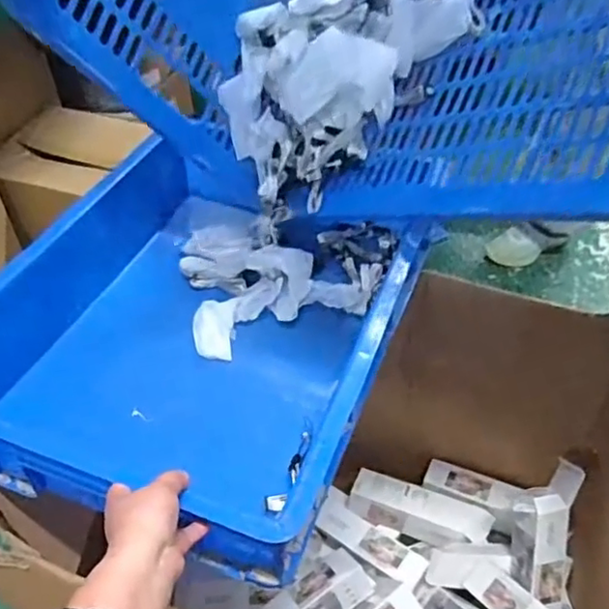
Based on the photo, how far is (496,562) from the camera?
3.189 feet

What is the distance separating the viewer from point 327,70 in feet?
2.718

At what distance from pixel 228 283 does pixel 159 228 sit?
146mm

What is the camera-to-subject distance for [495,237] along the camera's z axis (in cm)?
181.0

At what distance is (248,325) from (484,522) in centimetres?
56.4

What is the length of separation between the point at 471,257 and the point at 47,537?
1.442 meters

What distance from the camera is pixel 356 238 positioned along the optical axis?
94.1 centimetres

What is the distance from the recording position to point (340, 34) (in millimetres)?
823

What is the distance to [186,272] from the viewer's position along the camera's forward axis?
2.867 ft

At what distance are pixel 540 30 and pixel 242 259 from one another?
0.419 meters

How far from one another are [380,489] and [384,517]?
0.163 ft

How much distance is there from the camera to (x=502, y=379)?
102.1 centimetres

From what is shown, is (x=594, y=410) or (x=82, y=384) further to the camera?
(x=594, y=410)

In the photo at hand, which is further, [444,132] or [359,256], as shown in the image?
[359,256]

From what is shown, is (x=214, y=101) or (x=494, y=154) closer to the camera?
(x=494, y=154)

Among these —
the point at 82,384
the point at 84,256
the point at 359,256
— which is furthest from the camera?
the point at 359,256

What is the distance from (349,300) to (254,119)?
0.858 ft

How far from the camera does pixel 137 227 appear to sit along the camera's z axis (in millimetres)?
890

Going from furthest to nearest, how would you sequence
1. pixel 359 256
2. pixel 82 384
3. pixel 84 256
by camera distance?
pixel 359 256 > pixel 84 256 > pixel 82 384

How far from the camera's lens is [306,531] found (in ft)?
1.962

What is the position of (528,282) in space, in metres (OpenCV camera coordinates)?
(0.595, -0.043, 1.767)

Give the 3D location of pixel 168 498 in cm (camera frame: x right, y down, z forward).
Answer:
(-10.1, 14.4, 44.5)

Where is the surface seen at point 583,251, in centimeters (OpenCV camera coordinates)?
(75.7, -12.6, 182.8)
